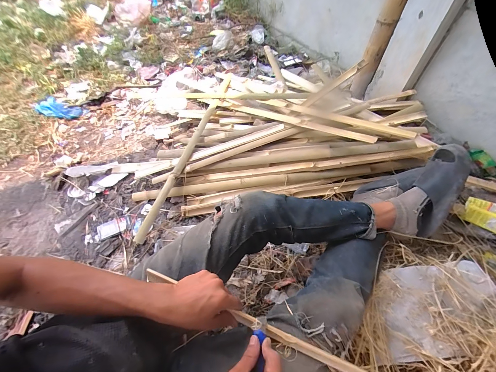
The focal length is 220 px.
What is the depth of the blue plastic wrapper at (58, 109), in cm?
110.0
